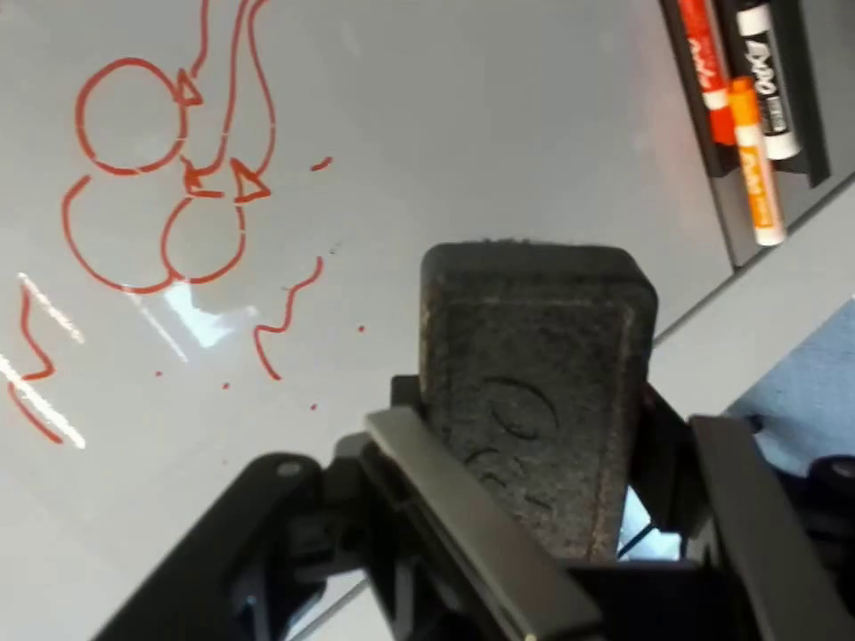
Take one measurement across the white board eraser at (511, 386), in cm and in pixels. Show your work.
Physical size ≈ 4.9 cm
Endpoints: (420, 368), (640, 413)
Apparent size = sqrt((640 - 420)^2 + (413 - 368)^2) = 225 px
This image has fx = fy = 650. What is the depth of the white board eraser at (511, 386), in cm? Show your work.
Depth = focal length * physical size / apparent size = 650 * 4.9 / 225 = 14.2 cm
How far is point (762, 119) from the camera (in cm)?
44.6
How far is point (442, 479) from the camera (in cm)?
10.4
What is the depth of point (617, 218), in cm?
44.2
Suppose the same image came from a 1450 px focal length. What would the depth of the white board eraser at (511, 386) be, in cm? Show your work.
Depth = focal length * physical size / apparent size = 1450 * 4.9 / 225 = 31.6 cm
